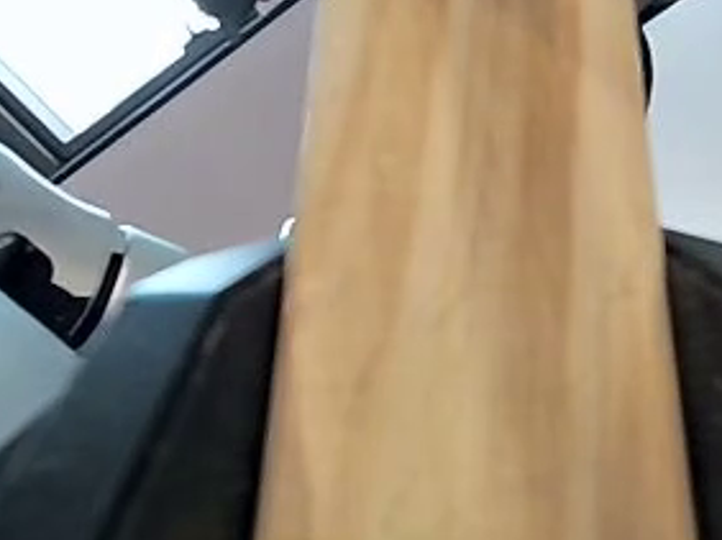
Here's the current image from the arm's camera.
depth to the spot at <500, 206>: 8.6 cm
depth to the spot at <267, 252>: 9.1 cm
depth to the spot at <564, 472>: 7.4 cm
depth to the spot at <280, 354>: 8.2 cm
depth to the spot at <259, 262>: 8.8 cm
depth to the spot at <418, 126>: 9.0 cm
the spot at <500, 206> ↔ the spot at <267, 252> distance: 2.7 cm
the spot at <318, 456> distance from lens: 7.7 cm
